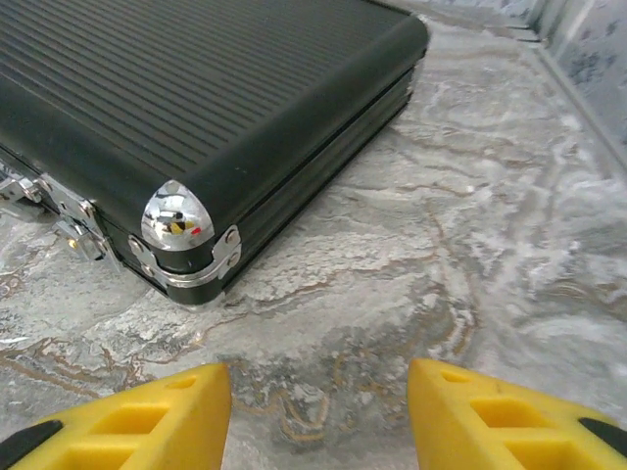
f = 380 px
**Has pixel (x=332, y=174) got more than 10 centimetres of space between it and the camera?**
Yes

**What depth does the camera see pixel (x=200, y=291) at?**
13.5 centimetres, roughly.

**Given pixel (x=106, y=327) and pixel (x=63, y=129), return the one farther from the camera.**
The more distant is pixel (x=106, y=327).

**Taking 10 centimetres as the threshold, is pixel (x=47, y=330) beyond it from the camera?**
Yes

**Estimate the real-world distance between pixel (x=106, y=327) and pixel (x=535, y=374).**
roughly 18.2 centimetres

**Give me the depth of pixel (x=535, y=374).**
Pixel (x=535, y=374) sits about 16.2 centimetres away.

